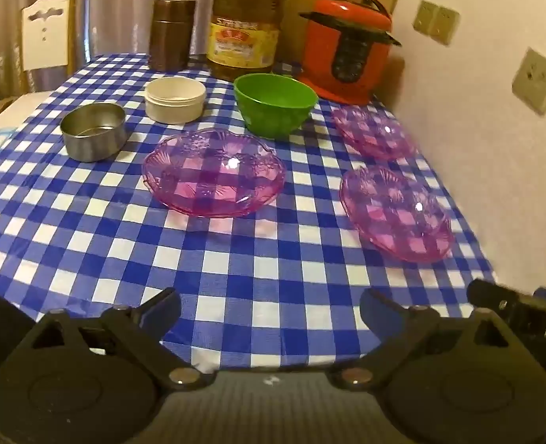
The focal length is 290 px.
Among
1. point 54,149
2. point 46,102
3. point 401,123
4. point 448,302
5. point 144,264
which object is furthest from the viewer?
point 401,123

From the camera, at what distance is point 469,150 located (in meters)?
0.46

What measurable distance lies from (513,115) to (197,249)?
20.95 inches

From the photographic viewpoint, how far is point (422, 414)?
4.4 centimetres

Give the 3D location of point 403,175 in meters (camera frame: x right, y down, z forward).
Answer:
(0.246, -0.088, 0.514)

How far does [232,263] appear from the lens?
31.8 centimetres

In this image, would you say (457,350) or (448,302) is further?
(448,302)

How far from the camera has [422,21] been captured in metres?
0.55

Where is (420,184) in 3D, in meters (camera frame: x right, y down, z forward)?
(0.282, -0.072, 0.509)

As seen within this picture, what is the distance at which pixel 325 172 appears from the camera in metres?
0.47

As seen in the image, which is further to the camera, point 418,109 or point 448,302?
point 418,109

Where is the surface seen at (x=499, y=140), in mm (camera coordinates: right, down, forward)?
(395, -140, 388)

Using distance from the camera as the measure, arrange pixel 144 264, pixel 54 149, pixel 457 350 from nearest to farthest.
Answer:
pixel 457 350 → pixel 144 264 → pixel 54 149

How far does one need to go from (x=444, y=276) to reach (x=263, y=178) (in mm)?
294

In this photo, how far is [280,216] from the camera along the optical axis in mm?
382

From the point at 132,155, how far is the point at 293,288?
0.31 m

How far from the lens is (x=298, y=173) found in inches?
17.81

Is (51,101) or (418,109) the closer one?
(51,101)

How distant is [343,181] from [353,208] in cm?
4.2

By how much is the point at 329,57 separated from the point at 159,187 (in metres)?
0.50

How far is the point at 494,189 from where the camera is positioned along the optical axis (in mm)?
404

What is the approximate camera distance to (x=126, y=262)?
28.9cm

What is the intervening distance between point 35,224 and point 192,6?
60.6 centimetres
